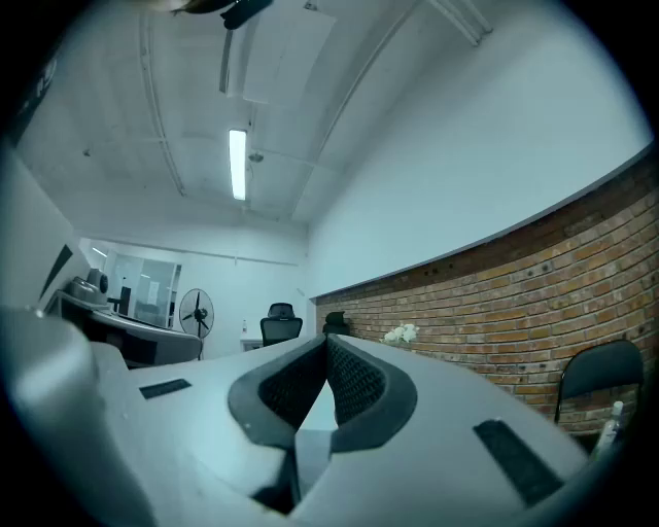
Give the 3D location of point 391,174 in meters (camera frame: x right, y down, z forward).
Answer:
(0.563, -0.786, 1.259)

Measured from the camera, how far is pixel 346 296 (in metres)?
2.031

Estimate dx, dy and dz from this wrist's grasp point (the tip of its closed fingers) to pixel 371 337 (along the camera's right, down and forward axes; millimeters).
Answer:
(430, 733, 1372)

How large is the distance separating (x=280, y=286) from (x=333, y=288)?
1.364 meters

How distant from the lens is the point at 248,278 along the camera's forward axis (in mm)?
2781

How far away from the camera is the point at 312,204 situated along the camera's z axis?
2.946 m

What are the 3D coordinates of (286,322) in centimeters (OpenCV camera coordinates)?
(-52.8, 75.9, 179.3)

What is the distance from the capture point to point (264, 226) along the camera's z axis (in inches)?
126.12

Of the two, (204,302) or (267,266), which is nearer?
(204,302)

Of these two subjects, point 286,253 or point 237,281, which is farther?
point 286,253

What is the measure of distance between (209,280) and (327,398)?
9.577 ft

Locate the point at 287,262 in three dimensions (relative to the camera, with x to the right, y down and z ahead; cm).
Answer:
(-88.4, 4.8, 320.0)

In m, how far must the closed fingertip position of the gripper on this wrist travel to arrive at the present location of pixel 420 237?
1.087

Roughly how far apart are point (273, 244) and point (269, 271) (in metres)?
0.590

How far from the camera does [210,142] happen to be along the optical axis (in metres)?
1.667

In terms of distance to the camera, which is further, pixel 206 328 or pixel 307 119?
pixel 206 328

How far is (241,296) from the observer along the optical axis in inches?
103.17

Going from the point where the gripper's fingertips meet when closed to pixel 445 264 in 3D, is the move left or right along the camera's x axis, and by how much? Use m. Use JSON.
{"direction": "right", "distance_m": 0.785}

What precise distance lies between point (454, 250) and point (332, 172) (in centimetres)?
205.5

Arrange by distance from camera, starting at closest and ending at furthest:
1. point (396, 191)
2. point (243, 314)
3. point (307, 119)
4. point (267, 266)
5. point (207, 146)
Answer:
1. point (396, 191)
2. point (307, 119)
3. point (207, 146)
4. point (243, 314)
5. point (267, 266)

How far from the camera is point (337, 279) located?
200.4 cm

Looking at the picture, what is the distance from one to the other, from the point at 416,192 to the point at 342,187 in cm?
138.7

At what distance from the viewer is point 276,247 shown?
3194 millimetres

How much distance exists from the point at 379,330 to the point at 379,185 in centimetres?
142.0

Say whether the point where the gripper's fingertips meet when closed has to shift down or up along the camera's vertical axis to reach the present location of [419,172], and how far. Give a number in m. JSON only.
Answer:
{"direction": "up", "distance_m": 0.718}

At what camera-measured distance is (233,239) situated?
9.358 feet

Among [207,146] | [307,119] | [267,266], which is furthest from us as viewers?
[267,266]
